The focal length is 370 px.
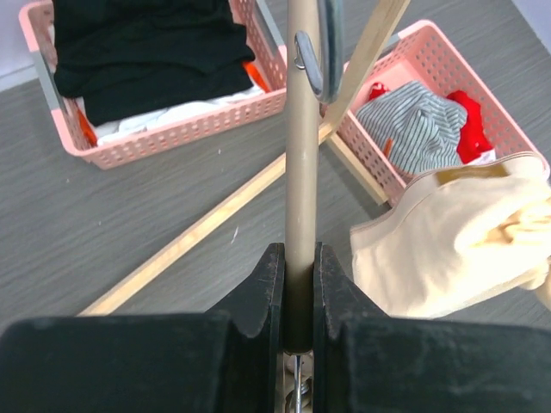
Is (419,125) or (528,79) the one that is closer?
(419,125)

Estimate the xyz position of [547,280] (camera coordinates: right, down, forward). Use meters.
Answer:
(0.206, 0.056, 0.264)

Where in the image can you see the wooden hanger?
[301, 172]

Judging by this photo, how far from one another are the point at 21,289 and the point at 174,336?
0.54 m

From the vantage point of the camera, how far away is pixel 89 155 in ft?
1.48

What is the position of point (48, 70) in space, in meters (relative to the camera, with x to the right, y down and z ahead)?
(-0.273, -0.165, 0.466)

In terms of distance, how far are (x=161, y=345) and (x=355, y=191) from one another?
1.768ft

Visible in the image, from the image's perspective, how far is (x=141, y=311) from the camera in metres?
0.48

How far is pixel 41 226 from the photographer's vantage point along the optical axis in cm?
49.6

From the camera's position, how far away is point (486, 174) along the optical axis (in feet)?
0.91

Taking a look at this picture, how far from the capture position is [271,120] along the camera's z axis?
1.858ft

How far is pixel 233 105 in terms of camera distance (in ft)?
1.59

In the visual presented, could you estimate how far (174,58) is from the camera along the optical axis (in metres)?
0.50

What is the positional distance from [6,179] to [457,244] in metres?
0.54

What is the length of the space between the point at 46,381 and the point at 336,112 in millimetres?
485

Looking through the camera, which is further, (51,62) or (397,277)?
(51,62)

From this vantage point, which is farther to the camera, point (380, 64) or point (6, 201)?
point (380, 64)

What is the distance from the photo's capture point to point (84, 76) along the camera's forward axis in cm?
48.1
